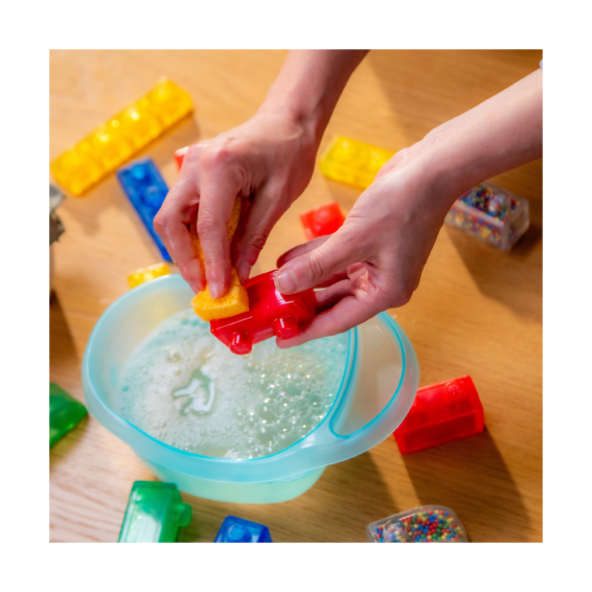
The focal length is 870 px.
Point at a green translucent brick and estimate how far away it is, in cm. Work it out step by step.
Location: (154, 515)
Edge pixels: (119, 544), (178, 492)
Size in the image = √((178 − 119)² + (544 − 492)²) = 79 px
Physical size ≈ 6.4 cm
Distance = focal length × physical size / size in the image = 870 × 6.4 / 79 = 70.5 cm
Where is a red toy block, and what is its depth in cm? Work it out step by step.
Location: (266, 315)
Edge pixels: (217, 337), (314, 294)
Size in the image = √((314 − 217)² + (337 − 294)²) = 106 px
Physical size ≈ 8.0 cm
Distance = focal length × physical size / size in the image = 870 × 8.0 / 106 = 65.7 cm
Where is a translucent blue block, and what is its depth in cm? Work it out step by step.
Location: (145, 194)
Edge pixels: (135, 160), (164, 259)
Size in the image = √((164 − 135)² + (259 − 160)²) = 103 px
Physical size ≈ 10.5 cm
Distance = focal length × physical size / size in the image = 870 × 10.5 / 103 = 88.7 cm
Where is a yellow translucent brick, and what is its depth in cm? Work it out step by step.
Location: (121, 137)
Edge pixels: (59, 182), (185, 91)
Size in the image = √((185 − 59)² + (182 − 91)²) = 155 px
Physical size ≈ 16.3 cm
Distance = focal length × physical size / size in the image = 870 × 16.3 / 155 = 91.5 cm
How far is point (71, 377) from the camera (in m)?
0.80
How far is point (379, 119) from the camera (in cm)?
90.5
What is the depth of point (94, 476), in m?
0.75
